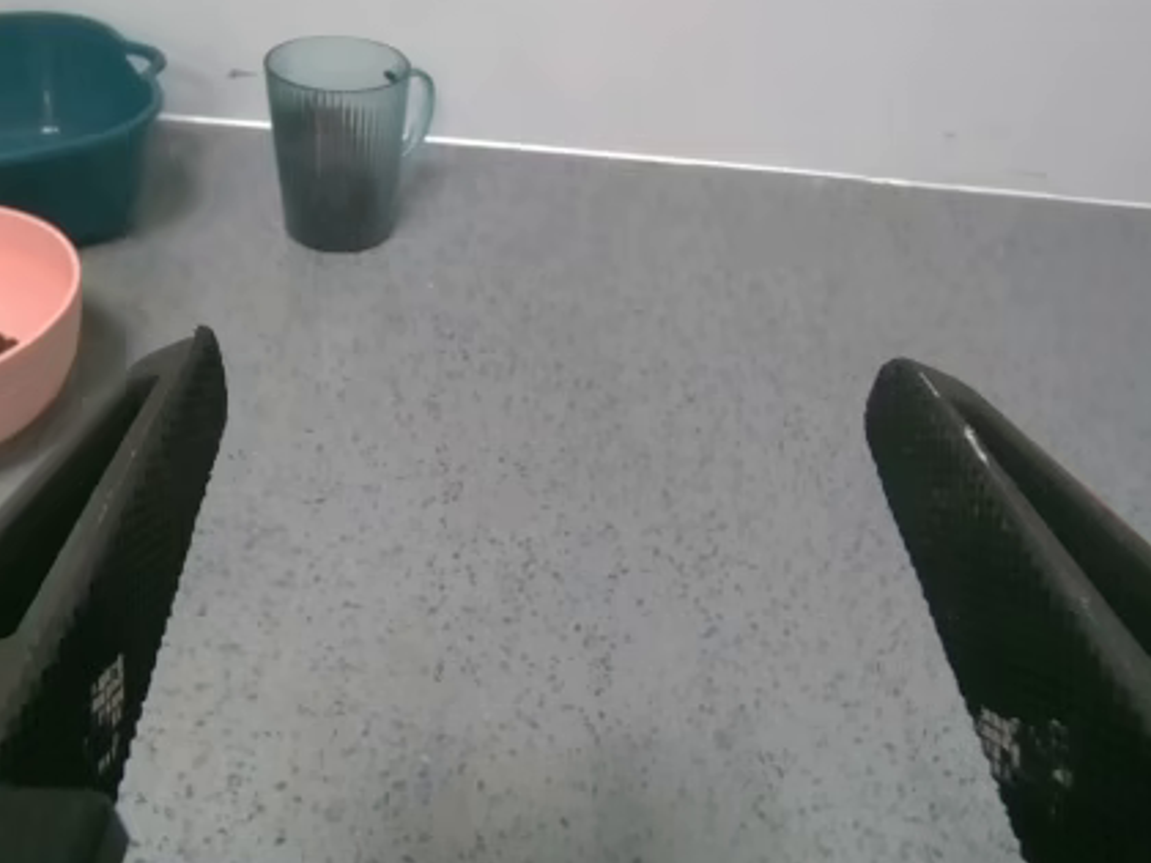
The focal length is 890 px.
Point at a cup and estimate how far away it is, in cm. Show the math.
Position in the image: (363, 143)
Edges: (350, 39), (350, 250)
Span in pixels = 250 - 39 = 211 px
True span: about 13.1 cm
Distance = focal length * true span / span in pixels = 890 * 13.1 / 211 = 55.3 cm
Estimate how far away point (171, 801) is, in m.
0.297
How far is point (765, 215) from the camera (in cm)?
65.1
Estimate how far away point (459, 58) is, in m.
0.649
